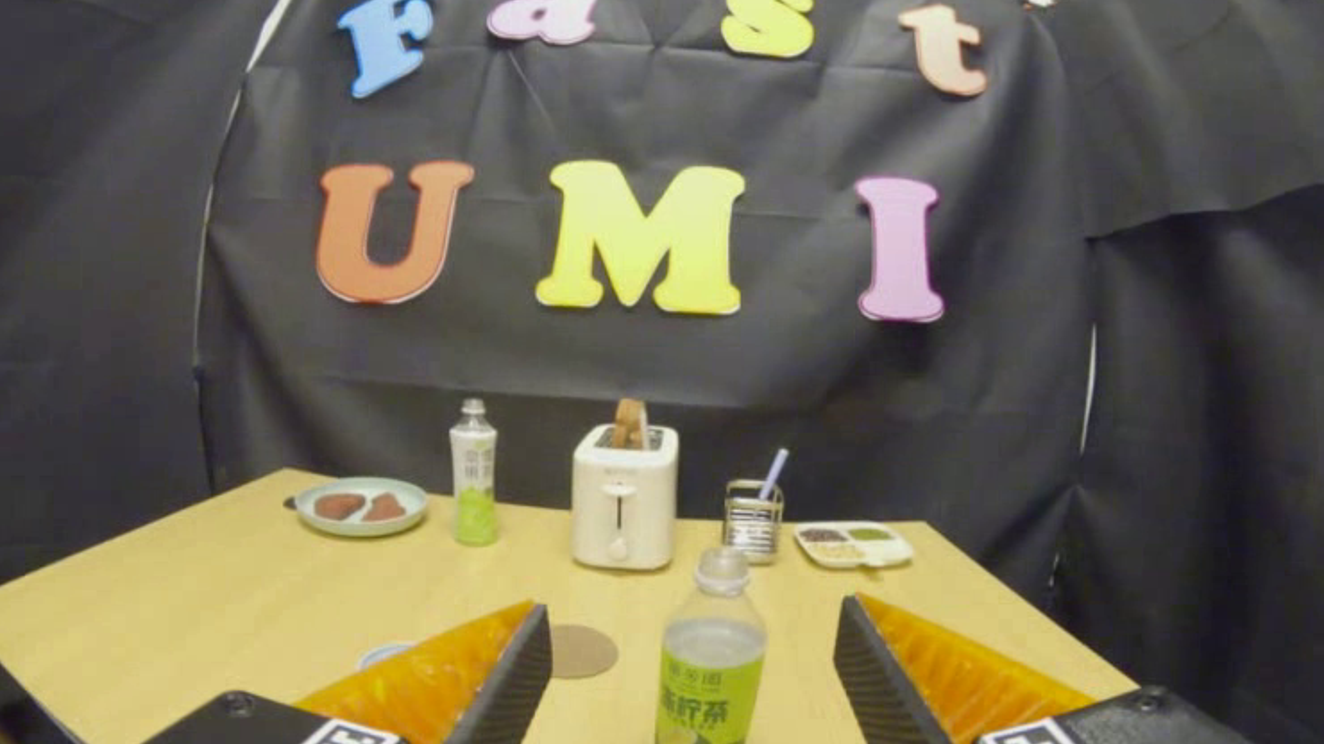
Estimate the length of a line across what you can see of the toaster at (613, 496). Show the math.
Actual size ≈ 12.0 cm
Opposite edges: (573, 495), (675, 499)
Size in the image = √((675 - 573)² + (499 - 495)²) = 102 px
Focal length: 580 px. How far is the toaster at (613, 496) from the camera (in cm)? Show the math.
Depth = focal length × actual size / size in the image = 580 × 12.0 / 102 = 68.2 cm
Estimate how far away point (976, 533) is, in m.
0.956
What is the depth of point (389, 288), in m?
0.903
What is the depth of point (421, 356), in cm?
90.9
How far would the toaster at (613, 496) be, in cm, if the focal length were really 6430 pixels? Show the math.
Depth = focal length × actual size / size in the image = 6430 × 12.0 / 102 = 756.5 cm
